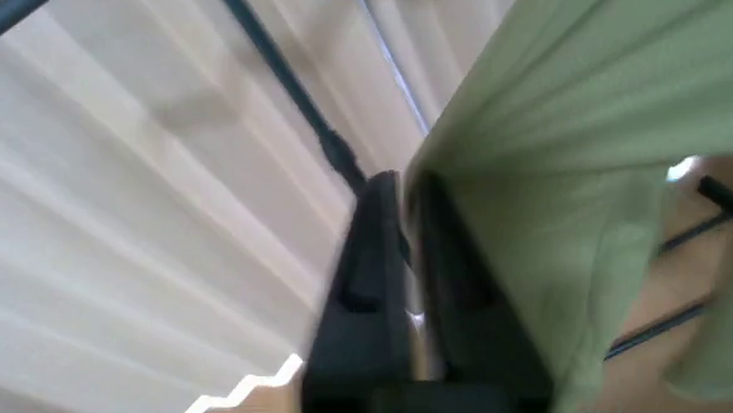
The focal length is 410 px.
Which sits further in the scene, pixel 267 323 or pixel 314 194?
pixel 267 323

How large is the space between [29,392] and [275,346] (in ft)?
1.948

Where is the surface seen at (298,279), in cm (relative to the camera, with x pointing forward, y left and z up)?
(93.9, 15.5, -16.4)

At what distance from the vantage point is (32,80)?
21.86 inches

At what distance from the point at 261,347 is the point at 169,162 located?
0.612 meters

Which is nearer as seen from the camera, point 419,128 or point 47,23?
point 47,23

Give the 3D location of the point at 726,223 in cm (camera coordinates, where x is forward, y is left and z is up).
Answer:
(97.7, -86.6, -4.1)

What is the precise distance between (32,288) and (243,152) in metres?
0.517

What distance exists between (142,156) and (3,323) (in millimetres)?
531

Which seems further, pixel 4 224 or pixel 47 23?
pixel 4 224

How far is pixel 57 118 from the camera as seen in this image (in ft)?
1.959

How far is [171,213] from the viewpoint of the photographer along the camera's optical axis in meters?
0.750

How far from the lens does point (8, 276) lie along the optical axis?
768 millimetres

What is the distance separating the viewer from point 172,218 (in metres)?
0.759

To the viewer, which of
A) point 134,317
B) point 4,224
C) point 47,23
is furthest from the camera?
point 134,317

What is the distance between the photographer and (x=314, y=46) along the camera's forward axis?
61.0 cm

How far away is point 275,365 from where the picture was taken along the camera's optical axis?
1169mm

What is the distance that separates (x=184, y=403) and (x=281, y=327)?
1.461ft

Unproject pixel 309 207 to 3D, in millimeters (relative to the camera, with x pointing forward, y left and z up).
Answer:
(798, 110, 0)

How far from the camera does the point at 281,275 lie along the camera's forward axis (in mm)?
918

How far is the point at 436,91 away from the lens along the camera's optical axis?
71.5 centimetres

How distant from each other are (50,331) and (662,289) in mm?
1380

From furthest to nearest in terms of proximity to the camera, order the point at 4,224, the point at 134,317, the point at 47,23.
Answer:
1. the point at 134,317
2. the point at 4,224
3. the point at 47,23
